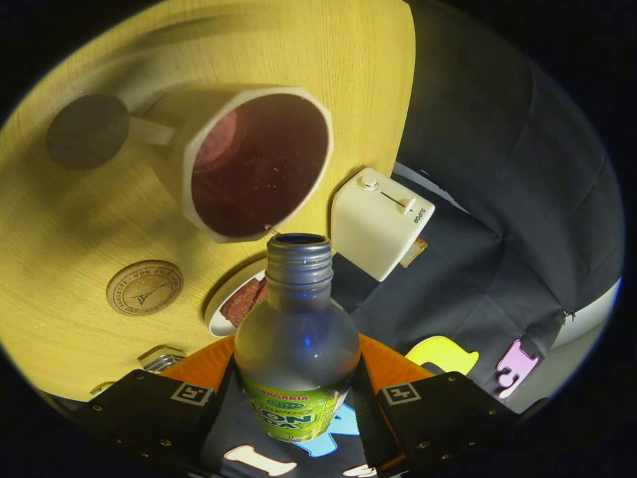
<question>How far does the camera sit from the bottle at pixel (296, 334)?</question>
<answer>about 8.7 centimetres</answer>
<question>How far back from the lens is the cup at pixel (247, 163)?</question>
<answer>about 14.7 centimetres</answer>
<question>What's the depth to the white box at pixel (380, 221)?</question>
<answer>about 36.6 centimetres</answer>
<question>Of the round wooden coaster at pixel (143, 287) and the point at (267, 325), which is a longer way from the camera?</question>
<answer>the round wooden coaster at pixel (143, 287)</answer>
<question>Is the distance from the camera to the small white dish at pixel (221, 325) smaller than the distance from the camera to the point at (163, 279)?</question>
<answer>no</answer>
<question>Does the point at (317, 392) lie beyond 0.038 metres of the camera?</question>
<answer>yes</answer>
